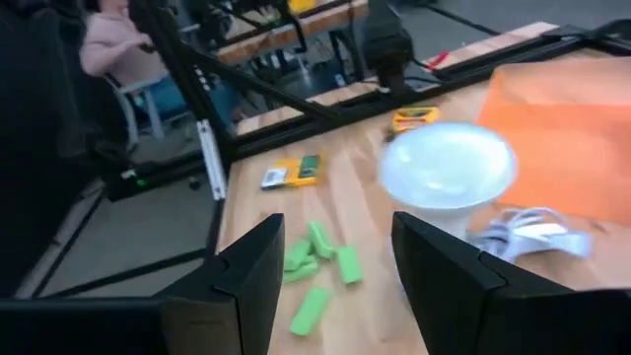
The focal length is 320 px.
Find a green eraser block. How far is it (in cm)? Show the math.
Pixel: (310, 314)
Edge pixels: (297, 334), (323, 289)
Size in the image = √((323 − 297)² + (334 − 289)²) = 52 px
Actual size ≈ 5.5 cm
Distance = focal length × actual size ÷ size in the image = 320 × 5.5 ÷ 52 = 33.8 cm
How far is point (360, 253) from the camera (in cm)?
39.2
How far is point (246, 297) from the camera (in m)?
0.064
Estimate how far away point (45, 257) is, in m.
2.089
